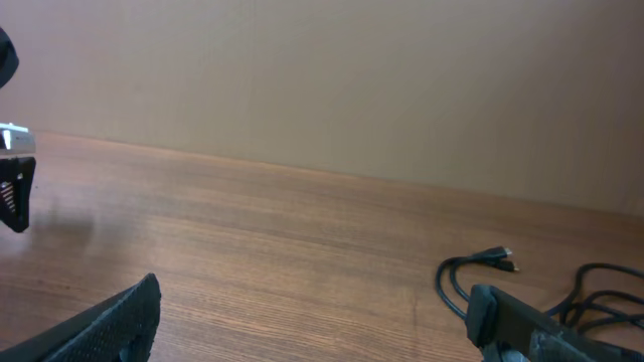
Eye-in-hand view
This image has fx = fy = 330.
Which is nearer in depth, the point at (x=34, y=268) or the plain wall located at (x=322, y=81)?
It looks like the point at (x=34, y=268) is nearer.

